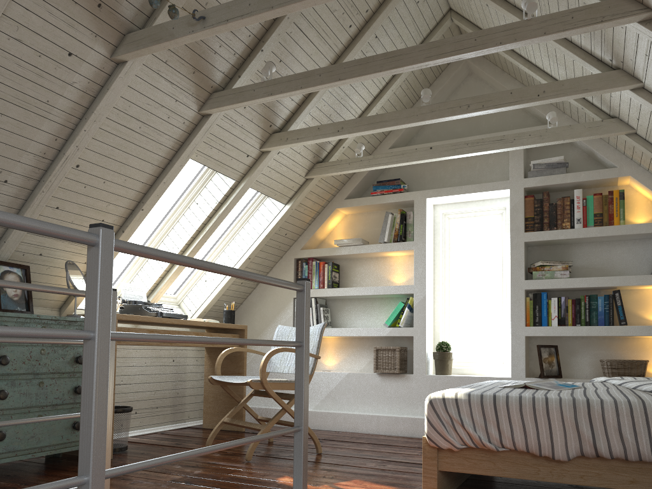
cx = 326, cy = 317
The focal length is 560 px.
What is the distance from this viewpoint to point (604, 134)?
322 centimetres

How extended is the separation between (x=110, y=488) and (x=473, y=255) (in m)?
3.12

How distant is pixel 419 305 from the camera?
4179 mm

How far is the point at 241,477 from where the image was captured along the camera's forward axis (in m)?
2.68

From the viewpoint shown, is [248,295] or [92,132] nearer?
[92,132]

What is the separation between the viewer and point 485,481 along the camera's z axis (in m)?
2.68

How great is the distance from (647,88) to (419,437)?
2539mm

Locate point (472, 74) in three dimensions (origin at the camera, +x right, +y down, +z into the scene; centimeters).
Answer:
(113, -188, 432)

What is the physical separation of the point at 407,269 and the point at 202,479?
2.48 meters

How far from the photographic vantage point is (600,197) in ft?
12.2

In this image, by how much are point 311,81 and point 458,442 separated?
1802mm

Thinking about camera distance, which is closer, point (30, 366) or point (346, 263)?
point (30, 366)

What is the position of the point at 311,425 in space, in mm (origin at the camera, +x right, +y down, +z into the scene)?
(-113, 857, 4428)

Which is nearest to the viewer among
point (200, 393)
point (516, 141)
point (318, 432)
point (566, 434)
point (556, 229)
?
point (566, 434)

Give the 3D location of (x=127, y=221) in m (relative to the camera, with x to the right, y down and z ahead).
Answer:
(-1.15, -0.55, 3.24)

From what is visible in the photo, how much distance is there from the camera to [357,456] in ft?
10.7

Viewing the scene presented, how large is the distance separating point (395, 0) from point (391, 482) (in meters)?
2.70

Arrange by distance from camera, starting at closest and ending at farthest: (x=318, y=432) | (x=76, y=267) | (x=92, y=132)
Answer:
(x=92, y=132) → (x=76, y=267) → (x=318, y=432)

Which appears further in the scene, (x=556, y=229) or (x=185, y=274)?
(x=185, y=274)

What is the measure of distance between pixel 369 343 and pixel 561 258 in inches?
61.9

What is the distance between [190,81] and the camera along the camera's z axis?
111 inches

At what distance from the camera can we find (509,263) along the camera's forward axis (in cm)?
411

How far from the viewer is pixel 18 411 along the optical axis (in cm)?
258
